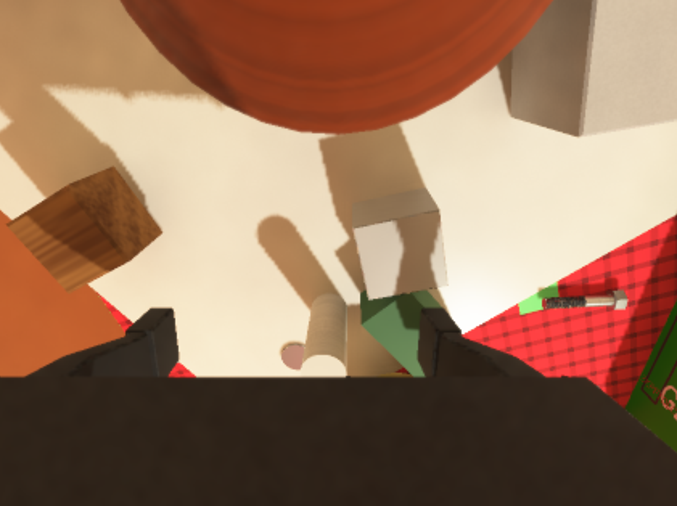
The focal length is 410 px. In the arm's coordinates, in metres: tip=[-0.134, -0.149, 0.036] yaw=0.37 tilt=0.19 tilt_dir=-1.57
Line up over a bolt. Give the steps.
Bolt: pixel (586, 301)
Spot straight below the gripper: (307, 288)
Error right in the picture ≈ 0.139 m
Error up in the picture ≈ 0.001 m
Picture right, in the arm's axes = (cos(yaw), sin(yaw)) = (cos(0.37), sin(0.37)) = (0.932, 0.362)
Picture up, in the arm's axes = (-sin(yaw), cos(yaw)) = (-0.362, 0.932)
Move = error right · picture right + error up · picture up = 0.139 · (0.932, 0.362) + 0.001 · (-0.362, 0.932) = (0.129, 0.051) m
Goal = tip + move = (-0.134, -0.149) + (0.129, 0.051) = (-0.005, -0.098) m
Length of the move = √(0.129² + 0.051²) = 0.139 m
Lined up before moving (within 0.02 m)? 0.139 ≥ 0.02, so no
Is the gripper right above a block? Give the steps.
Block: pixel (397, 325)
Spot straight below the gripper: (307, 288)
Error right in the picture ≈ 0.044 m
Error up in the picture ≈ -0.002 m
Picture right, in the arm's axes = (cos(yaw), sin(yaw)) = (cos(0.37), sin(0.37)) = (0.932, 0.362)
Picture up, in the arm's axes = (-sin(yaw), cos(yaw)) = (-0.362, 0.932)
Move = error right · picture right + error up · picture up = 0.044 · (0.932, 0.362) + (-0.002) · (-0.362, 0.932) = (0.042, 0.014) m
Goal = tip + move = (-0.134, -0.149) + (0.042, 0.014) = (-0.092, -0.135) m
Length of the move = √(0.042² + 0.014²) = 0.044 m
Lined up (within 0.02 m)? 0.044 ≥ 0.02, so no
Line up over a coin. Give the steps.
Coin: pixel (293, 355)
Spot straight below the gripper: (307, 288)
Error right in the picture ≈ -0.008 m
Error up in the picture ≈ -0.044 m
Picture right, in the arm's axes = (cos(yaw), sin(yaw)) = (cos(0.37), sin(0.37)) = (0.932, 0.362)
Picture up, in the arm's axes = (-sin(yaw), cos(yaw)) = (-0.362, 0.932)
Move = error right · picture right + error up · picture up = -0.008 · (0.932, 0.362) + (-0.044) · (-0.362, 0.932) = (0.008, -0.044) m
Goal = tip + move = (-0.134, -0.149) + (0.008, -0.044) = (-0.126, -0.193) m
Length of the move = √(0.008² + (-0.044)²) = 0.045 m
Lined up before moving (within 0.02 m)? 0.045 ≥ 0.02, so no
